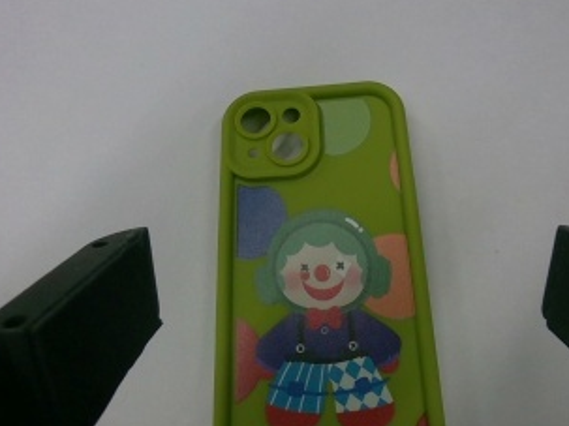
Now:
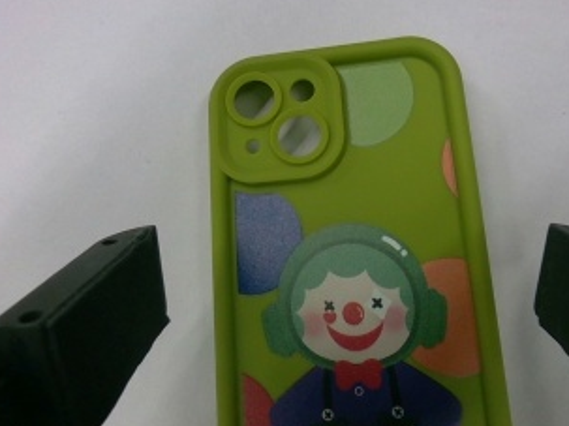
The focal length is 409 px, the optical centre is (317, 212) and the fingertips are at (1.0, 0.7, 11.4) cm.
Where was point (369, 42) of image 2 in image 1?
[340, 84]
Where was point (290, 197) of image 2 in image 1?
[279, 189]
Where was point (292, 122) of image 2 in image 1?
[282, 137]
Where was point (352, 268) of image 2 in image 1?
[322, 240]
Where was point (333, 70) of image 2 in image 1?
[314, 102]
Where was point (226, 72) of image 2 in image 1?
[236, 101]
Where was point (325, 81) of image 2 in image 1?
[308, 110]
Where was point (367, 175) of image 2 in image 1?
[335, 175]
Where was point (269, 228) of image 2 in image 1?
[262, 211]
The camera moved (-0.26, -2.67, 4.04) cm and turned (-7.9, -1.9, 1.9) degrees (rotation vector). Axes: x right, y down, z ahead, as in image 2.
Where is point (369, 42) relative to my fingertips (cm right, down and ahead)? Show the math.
Match in image 1: (340, 84)
Lens distortion: small
With the camera's turn undone = (340, 84) rotated by (7.9, 1.9, -1.9) degrees = (350, 17)
Parallax in y = 17 - 42 = -25 px
Pixels from centre = 17 - 212 = -195 px
Depth = (focal length × move down - pixels from centre × move ahead) / parallax = (409 × (-2.67) - (-195) × 4.04) / (-25) = (-1092.03 - (-787.8)) / (-25) = -304.23 / (-25) = 12.2 cm
Right of the camera = (x - centre x) × depth / focal length = (369 - 317) × 12.2 / 409 = 1.6 cm
Down from the camera = (y - centre y) × depth / focal length = (42 - 212) × 12.2 / 409 = -5.1 cm
Offset = (right, down, depth) - fingertips = (1.6, -5.1, 12.2) - (1.0, 0.7, 11.4) = (0.6, -5.8, 0.8) cm
Is that point where the fingertips would close? no
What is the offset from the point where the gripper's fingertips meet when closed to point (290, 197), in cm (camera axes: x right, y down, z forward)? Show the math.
Match in image 1: (279, 189)
Lens distortion: small
With the camera's turn undone = (279, 189) rotated by (7.9, 1.9, -1.9) degrees = (290, 133)
Parallax in y = 133 - 197 = -64 px
Pixels from centre = 133 - 212 = -79 px
Depth = (focal length × move down - pixels from centre × move ahead) / parallax = (409 × (-2.67) - (-79) × 4.04) / (-64) = (-1092.03 - (-319.16)) / (-64) = -772.87 / (-64) = 12.1 cm
Right of the camera = (x - centre x) × depth / focal length = (290 - 317) × 12.1 / 409 = -0.8 cm
Down from the camera = (y - centre y) × depth / focal length = (197 - 212) × 12.1 / 409 = -0.4 cm
Offset = (right, down, depth) - fingertips = (-0.8, -0.4, 12.1) - (1.0, 0.7, 11.4) = (-1.8, -1.1, 0.7) cm
Is that point where the fingertips would close? maybe
